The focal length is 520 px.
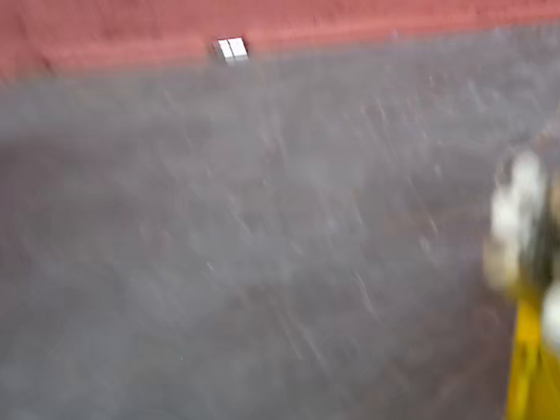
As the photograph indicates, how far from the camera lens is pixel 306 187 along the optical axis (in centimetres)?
34.7

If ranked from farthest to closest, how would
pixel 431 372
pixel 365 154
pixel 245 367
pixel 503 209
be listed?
pixel 365 154 > pixel 245 367 > pixel 431 372 > pixel 503 209

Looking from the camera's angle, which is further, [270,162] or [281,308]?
[270,162]

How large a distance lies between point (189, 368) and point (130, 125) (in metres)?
0.196

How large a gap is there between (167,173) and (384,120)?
0.506ft

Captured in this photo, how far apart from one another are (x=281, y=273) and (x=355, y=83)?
0.167 metres

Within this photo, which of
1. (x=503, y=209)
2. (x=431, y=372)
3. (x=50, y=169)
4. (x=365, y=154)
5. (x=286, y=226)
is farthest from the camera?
(x=50, y=169)

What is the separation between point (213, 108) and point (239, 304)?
6.45 inches

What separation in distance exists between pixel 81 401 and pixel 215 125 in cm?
18.9

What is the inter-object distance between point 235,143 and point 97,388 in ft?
0.551

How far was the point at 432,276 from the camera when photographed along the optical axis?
28.8cm

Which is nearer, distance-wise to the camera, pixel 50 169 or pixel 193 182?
pixel 193 182

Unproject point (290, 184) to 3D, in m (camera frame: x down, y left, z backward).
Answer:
(-0.016, -0.010, -0.351)

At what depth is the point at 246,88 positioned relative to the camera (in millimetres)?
421

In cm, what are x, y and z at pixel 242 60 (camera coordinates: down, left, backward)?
(-11.8, 2.8, -44.5)

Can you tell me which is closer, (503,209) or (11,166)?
(503,209)

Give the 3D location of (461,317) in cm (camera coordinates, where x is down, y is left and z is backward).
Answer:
(5.4, -9.9, -27.0)

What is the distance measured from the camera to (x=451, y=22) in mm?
448

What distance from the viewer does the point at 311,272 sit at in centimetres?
30.7

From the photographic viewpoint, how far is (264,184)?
1.167 ft

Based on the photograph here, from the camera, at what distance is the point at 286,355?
280 millimetres

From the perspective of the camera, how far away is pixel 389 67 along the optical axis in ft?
1.334

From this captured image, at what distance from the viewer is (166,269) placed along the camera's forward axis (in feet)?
1.082
